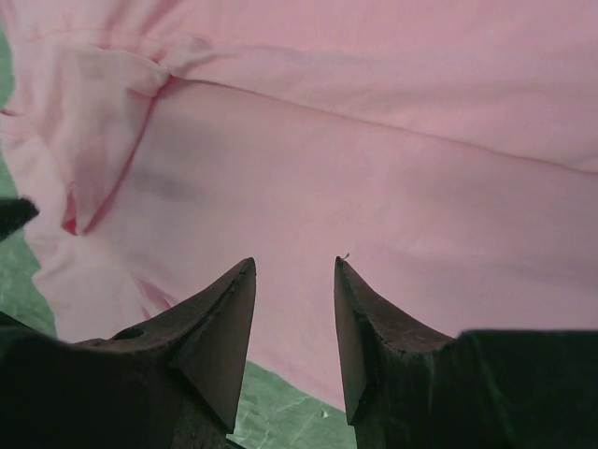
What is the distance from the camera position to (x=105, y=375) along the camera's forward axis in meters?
0.047

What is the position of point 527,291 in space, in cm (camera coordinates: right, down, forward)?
(12.5, 3.9, 20.6)

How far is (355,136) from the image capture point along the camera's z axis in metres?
0.232

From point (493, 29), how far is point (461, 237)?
0.369ft

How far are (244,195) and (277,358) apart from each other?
0.430ft

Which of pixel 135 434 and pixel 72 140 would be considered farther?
pixel 72 140

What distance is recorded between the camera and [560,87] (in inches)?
7.18

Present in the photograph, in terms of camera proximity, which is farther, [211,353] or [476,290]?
[476,290]

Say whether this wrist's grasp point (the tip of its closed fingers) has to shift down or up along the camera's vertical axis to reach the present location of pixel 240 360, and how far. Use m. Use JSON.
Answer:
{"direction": "down", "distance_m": 0.027}

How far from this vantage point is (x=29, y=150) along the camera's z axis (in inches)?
14.81

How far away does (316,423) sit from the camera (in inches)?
11.31

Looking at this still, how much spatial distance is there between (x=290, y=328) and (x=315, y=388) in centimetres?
5.0

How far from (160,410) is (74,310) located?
415 millimetres

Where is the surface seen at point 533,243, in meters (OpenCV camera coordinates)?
(0.125, 0.012, 0.201)

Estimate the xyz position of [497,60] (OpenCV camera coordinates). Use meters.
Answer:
(0.101, -0.085, 0.192)

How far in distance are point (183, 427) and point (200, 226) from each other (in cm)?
23.9

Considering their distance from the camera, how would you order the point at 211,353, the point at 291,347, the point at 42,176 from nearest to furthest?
the point at 211,353
the point at 291,347
the point at 42,176

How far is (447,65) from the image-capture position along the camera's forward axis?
0.663 feet

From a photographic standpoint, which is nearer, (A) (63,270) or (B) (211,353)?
(B) (211,353)

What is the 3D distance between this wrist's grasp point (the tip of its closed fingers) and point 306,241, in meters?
0.111

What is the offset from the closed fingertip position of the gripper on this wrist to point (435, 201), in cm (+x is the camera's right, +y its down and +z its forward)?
(8.2, -3.1, 6.9)

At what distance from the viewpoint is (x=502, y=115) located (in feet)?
0.641

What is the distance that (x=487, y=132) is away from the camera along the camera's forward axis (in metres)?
0.200

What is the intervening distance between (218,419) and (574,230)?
0.196 metres

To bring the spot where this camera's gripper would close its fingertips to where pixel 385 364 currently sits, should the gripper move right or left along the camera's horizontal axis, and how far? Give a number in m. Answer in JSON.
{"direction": "right", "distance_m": 0.017}

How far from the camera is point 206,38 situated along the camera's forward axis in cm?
26.1

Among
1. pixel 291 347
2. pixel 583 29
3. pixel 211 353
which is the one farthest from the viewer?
pixel 291 347
